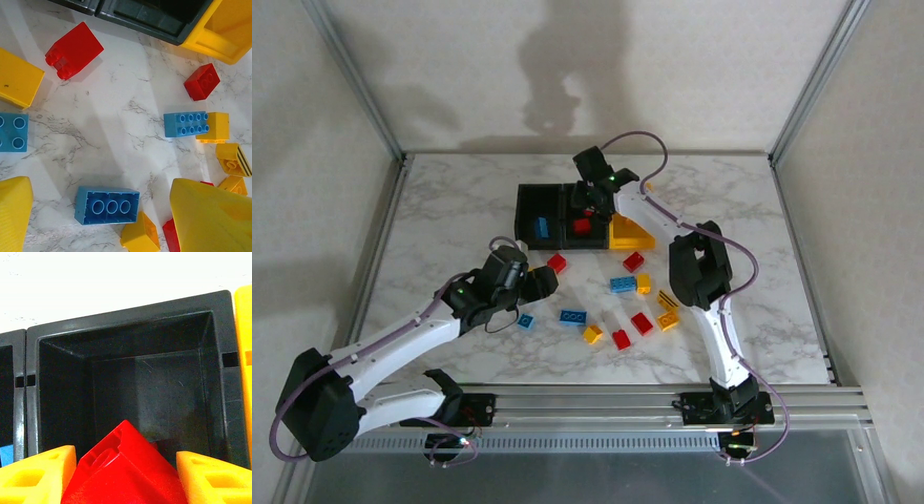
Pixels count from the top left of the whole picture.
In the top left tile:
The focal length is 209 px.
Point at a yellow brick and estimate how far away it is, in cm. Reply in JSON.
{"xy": [234, 159], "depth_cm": 30.4}
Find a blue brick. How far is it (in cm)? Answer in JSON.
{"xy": [106, 205], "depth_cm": 20.1}
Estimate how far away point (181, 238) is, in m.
0.083
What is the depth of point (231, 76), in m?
0.361
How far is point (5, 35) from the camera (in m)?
0.185
